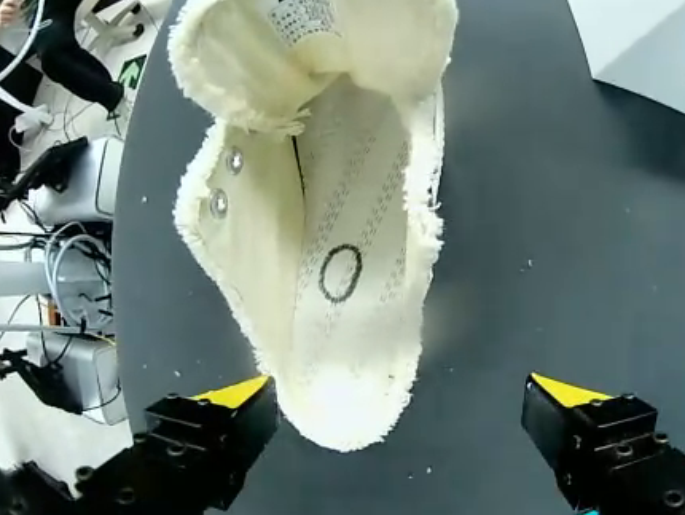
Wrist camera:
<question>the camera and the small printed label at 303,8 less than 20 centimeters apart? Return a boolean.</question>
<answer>True</answer>
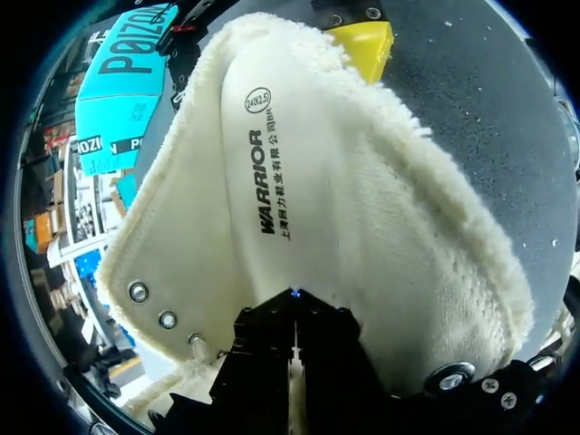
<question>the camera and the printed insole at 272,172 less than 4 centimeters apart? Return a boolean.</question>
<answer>False</answer>
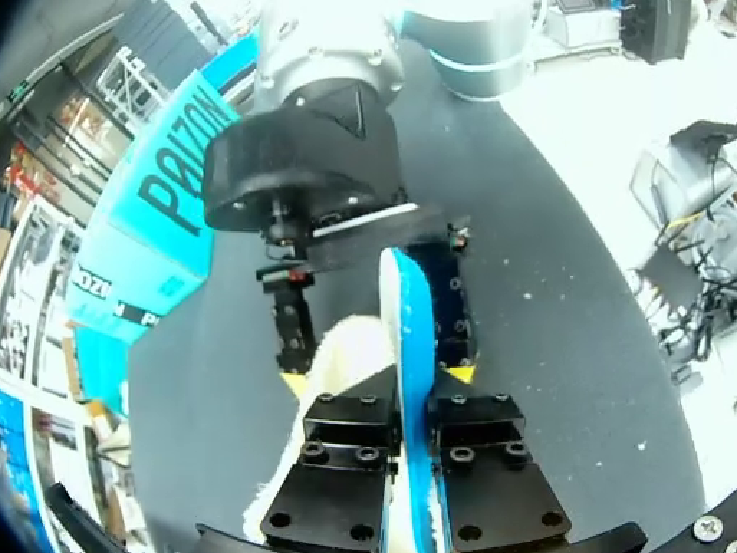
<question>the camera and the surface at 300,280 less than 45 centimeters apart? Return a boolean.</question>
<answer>True</answer>
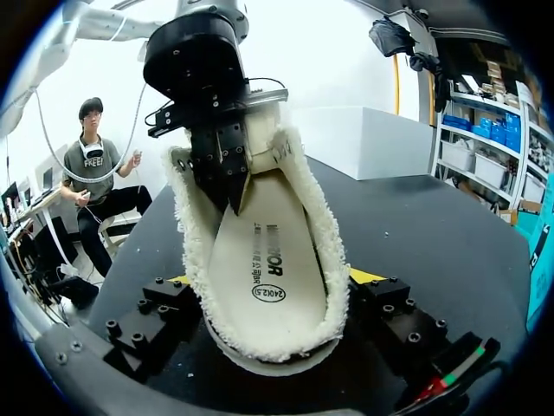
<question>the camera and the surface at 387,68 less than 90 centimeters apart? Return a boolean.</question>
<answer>False</answer>
